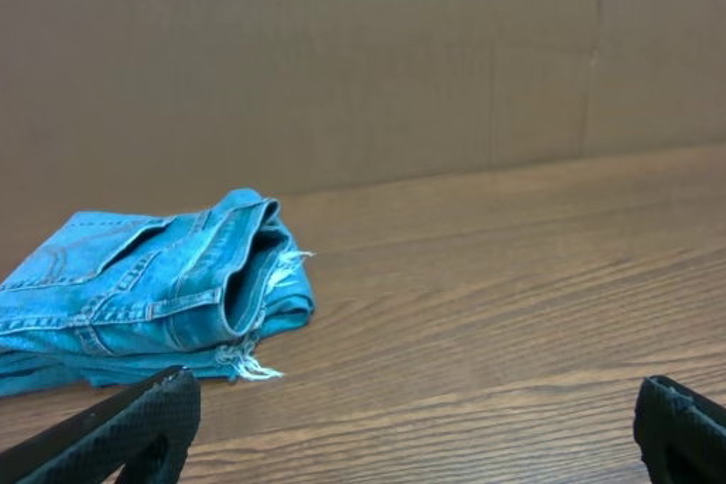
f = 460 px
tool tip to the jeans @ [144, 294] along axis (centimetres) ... 20
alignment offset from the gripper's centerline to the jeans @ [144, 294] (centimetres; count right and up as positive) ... -19, -11
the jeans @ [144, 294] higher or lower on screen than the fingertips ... higher
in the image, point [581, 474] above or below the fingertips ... below
